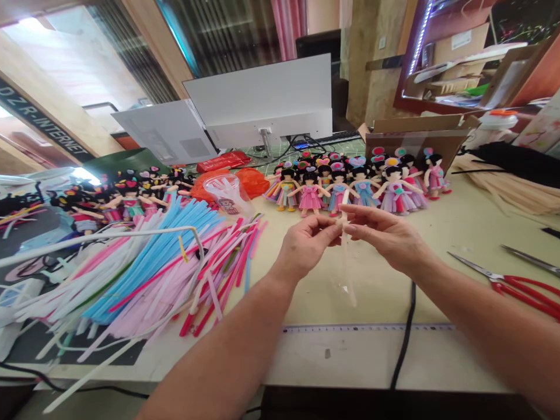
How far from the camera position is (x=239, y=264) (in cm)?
38.3

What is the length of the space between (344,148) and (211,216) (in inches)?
27.20

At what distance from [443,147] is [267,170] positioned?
0.550 m

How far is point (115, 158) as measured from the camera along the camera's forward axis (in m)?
0.797

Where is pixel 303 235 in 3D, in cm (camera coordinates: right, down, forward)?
(3.3, 4.7, 24.7)

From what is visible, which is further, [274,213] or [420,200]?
[274,213]

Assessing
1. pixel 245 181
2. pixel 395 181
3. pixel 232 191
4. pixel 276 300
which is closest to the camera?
pixel 276 300

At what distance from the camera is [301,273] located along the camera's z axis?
0.229 metres

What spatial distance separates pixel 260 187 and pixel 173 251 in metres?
0.344

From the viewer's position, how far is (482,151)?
5.837 ft

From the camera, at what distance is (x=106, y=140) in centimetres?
329.3

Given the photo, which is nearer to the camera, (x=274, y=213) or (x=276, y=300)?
(x=276, y=300)

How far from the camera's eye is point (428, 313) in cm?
25.4

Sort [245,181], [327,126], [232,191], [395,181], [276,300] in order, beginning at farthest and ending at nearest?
1. [327,126]
2. [245,181]
3. [232,191]
4. [395,181]
5. [276,300]

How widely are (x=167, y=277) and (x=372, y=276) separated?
360 millimetres

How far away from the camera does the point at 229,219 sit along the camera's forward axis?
0.504 metres

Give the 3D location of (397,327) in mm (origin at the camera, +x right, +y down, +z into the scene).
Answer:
(163, 217, 244)

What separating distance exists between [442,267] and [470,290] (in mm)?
36

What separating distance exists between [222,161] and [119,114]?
0.478 m

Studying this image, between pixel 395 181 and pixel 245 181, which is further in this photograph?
pixel 245 181

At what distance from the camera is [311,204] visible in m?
0.447

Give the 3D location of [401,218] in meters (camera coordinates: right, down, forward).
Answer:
(0.154, 0.015, 0.225)

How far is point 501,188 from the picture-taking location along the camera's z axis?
1.308 ft
